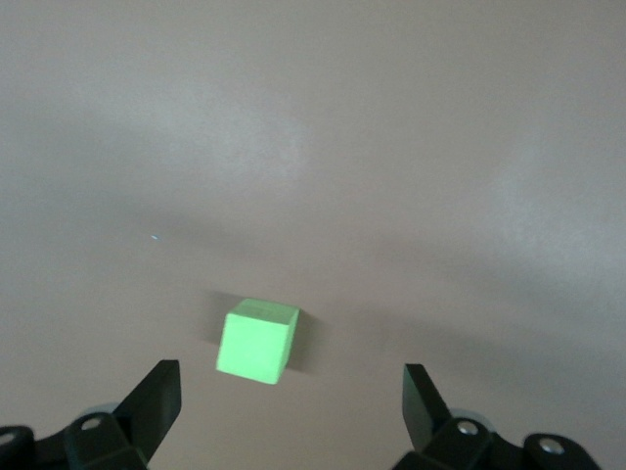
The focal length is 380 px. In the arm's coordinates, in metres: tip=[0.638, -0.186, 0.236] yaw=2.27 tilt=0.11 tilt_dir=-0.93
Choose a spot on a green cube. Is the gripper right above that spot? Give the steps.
Green cube: at (256, 339)
Where the gripper would land: (331, 279)
Error right in the picture ~ -0.066 m
Error up in the picture ~ -0.046 m
Picture right, in the arm's axes = (cos(yaw), sin(yaw)) = (cos(2.27), sin(2.27)) = (-0.644, 0.765)
Picture up, in the arm's axes = (-sin(yaw), cos(yaw)) = (-0.765, -0.644)
Move = error right * picture right + error up * picture up = -0.066 * (-0.644, 0.765) + (-0.046) * (-0.765, -0.644) = (0.078, -0.021) m
Goal = tip + move = (0.638, -0.186) + (0.078, -0.021) = (0.716, -0.207) m
Length of the move = sqrt(0.078**2 + (-0.021)**2) = 0.081 m
Lined up (within 0.02 m)? 0.081 >= 0.02, so no
